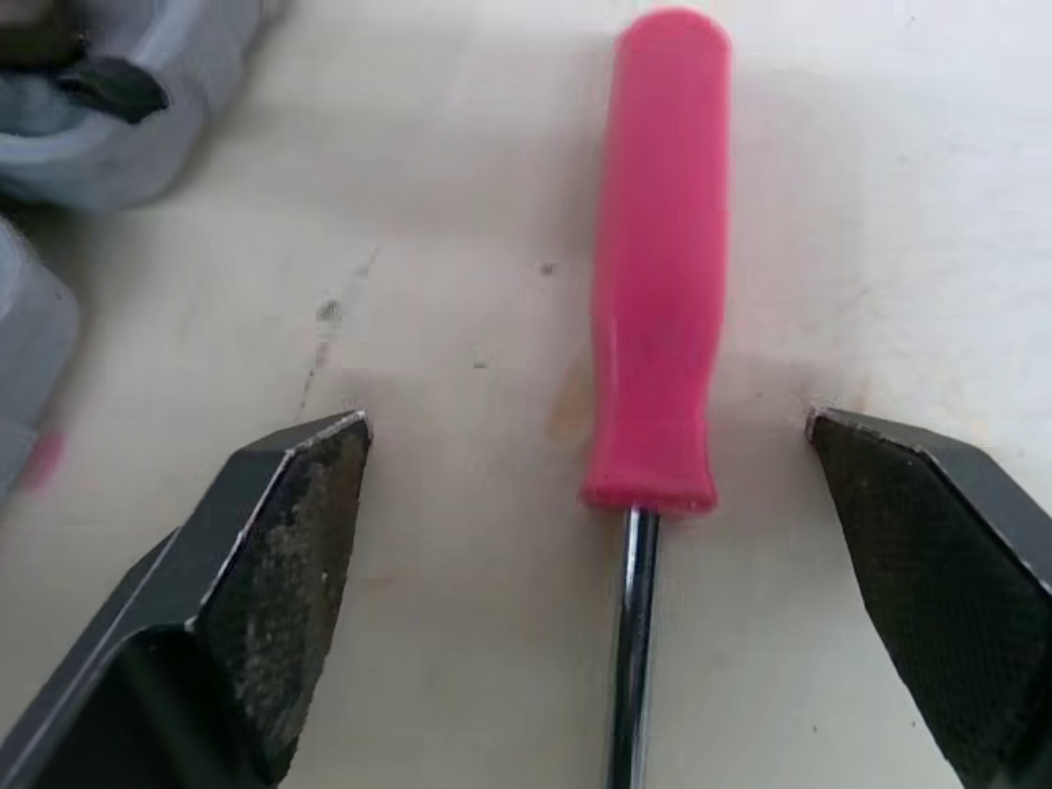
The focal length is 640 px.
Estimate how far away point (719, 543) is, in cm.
9.6
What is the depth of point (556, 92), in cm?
12.5
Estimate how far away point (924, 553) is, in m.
0.07
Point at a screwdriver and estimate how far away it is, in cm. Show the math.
Position in the image: (659, 283)
Edges: (599, 397), (706, 402)
Size in pixels = √((706 − 599)² + (402 − 397)²) = 107 px
Actual size ≈ 1.6 cm
Depth = focal length × actual size ÷ size in pixels = 640 × 1.6 ÷ 107 = 9.6 cm
